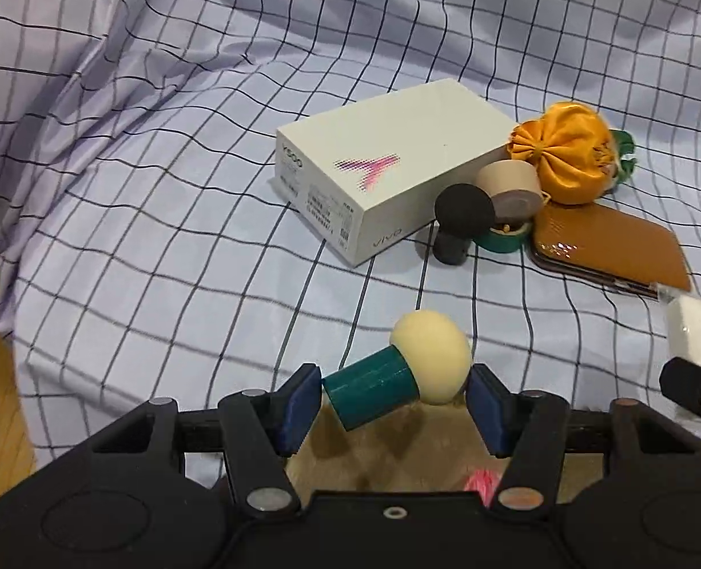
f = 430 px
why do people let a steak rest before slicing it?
so it keeps more of its juices
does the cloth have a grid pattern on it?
yes, it has dark lines crossing in a grid.
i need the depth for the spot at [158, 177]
Around 297 millimeters
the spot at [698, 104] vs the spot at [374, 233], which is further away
The spot at [698, 104]
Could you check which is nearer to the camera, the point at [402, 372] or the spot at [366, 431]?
The point at [402, 372]
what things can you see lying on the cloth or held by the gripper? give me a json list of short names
["white vivo box", "black mushroom-shaped object", "beige tape roll", "green tape roll", "orange gathered fabric pouch", "brown leather case", "green object with a round cream top"]
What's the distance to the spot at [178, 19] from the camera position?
Around 369 millimeters
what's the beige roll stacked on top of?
a green roll
